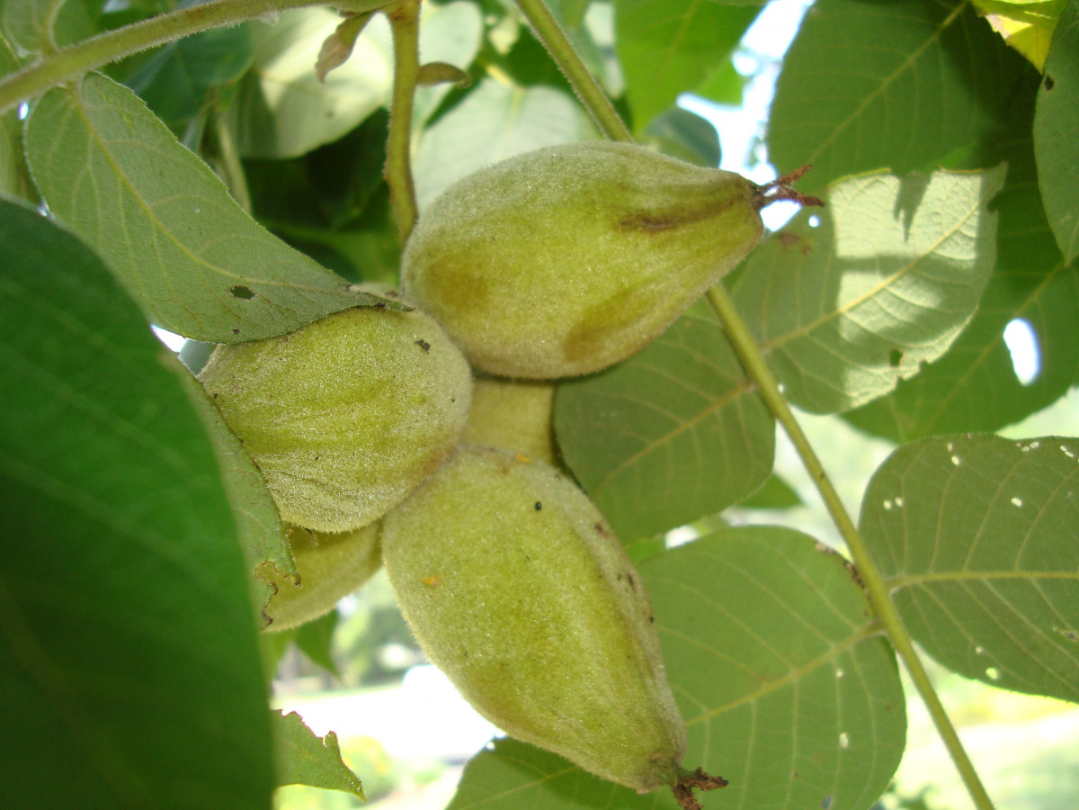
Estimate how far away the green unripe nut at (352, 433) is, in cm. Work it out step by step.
Opposite edges: (253, 459), (452, 341)
Real span ≈ 3.4 cm
Span in pixels = √((452 − 253)² + (459 − 341)²) = 231 px
Focal length ≈ 1070 px
Depth = focal length × real span / span in pixels = 1070 × 3.4 / 231 = 15.7 cm
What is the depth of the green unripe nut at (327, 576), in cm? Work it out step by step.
Opposite edges: (258, 569), (377, 569)
Real span ≈ 2.0 cm
Span in pixels = 377 − 258 = 119 px
Depth = focal length × real span / span in pixels = 1070 × 2.0 / 119 = 18.0 cm
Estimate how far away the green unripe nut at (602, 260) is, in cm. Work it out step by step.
Opposite edges: (405, 247), (755, 247)
Real span ≈ 5.4 cm
Span in pixels = 755 − 405 = 350 px
Depth = focal length × real span / span in pixels = 1070 × 5.4 / 350 = 16.5 cm
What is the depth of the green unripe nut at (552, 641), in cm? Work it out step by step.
Opposite edges: (419, 487), (674, 781)
Real span ≈ 5.7 cm
Span in pixels = √((674 − 419)² + (781 − 487)²) = 389 px
Depth = focal length × real span / span in pixels = 1070 × 5.7 / 389 = 15.7 cm
